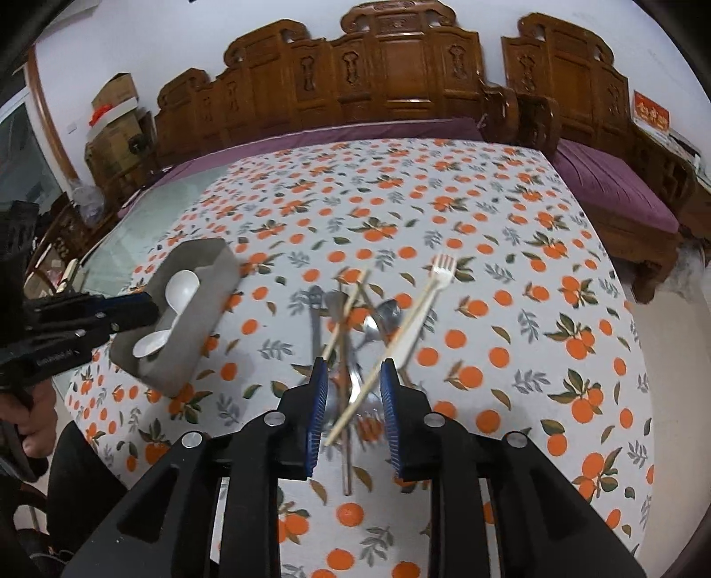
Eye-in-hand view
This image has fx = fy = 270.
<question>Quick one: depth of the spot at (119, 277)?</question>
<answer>0.462 m.</answer>
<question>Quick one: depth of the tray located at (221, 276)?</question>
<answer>0.308 m.</answer>
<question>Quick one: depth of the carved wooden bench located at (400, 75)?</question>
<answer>0.895 m.</answer>
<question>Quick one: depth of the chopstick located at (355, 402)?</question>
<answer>0.222 m.</answer>
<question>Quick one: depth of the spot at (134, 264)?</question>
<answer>0.473 m.</answer>
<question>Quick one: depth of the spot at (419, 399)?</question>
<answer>0.095 m.</answer>
